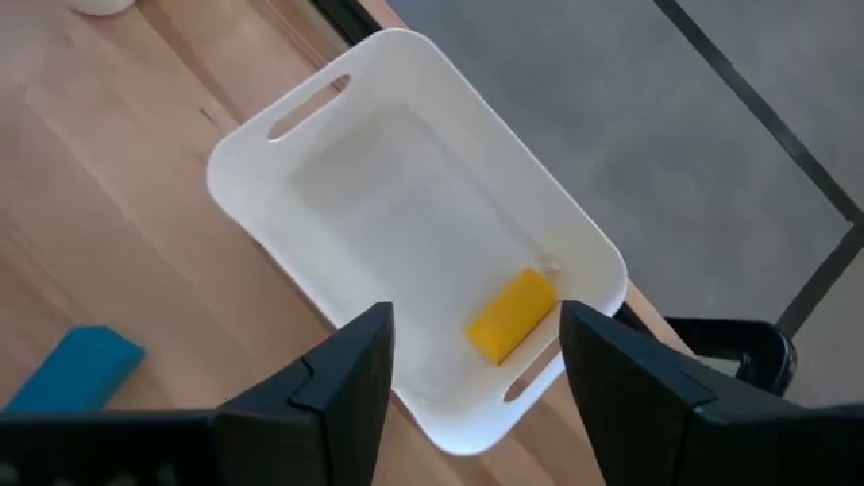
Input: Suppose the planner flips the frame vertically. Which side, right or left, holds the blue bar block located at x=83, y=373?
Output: left
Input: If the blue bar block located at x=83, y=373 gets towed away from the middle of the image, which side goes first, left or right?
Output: left
